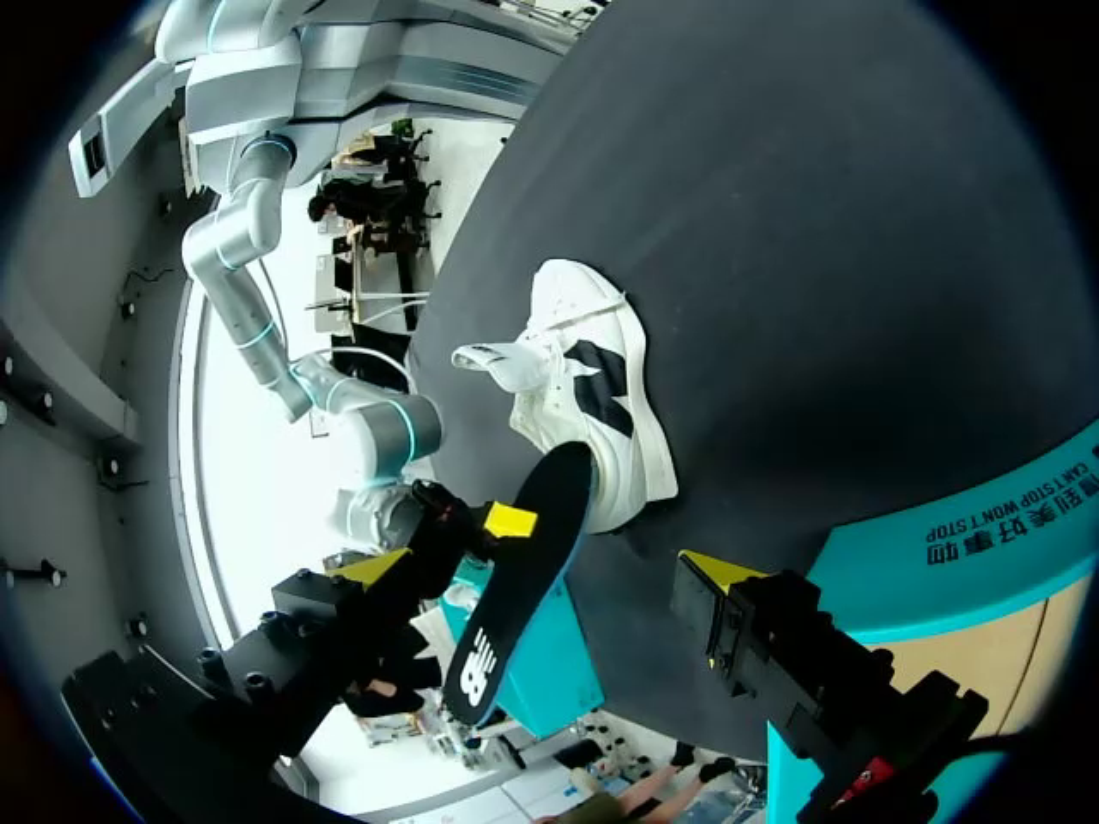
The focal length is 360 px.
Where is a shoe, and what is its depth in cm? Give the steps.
Location: (574, 368)
Edges: (532, 442), (644, 351)
Apparent span = sqrt((644 - 532)^2 + (442 - 351)^2) = 144 px
Real span ≈ 13.8 cm
Distance = focal length * real span / apparent span = 360 * 13.8 / 144 = 34.5 cm
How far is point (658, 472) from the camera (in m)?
0.325
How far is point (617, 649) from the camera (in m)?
0.444
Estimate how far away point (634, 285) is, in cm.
34.0
